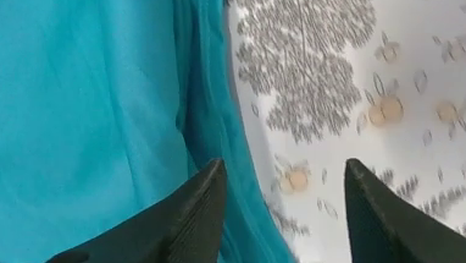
Is the teal fabric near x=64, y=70 left or right of the robot hand?
(A) right
(B) left

B

From the fingertips, how far forward (along the gripper axis) is the teal fabric?
(A) 402 mm
(B) 143 mm
(C) 239 mm
(D) 85 mm

D

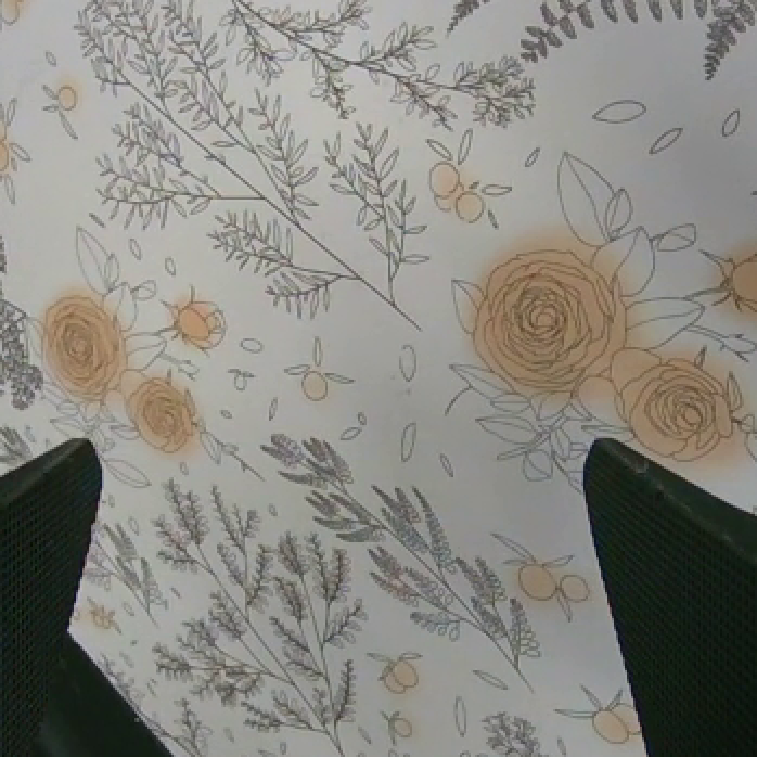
From the fingertips, how far forward (along the gripper axis) is the fabric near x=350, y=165?
(A) 68 mm
(B) 120 mm

B

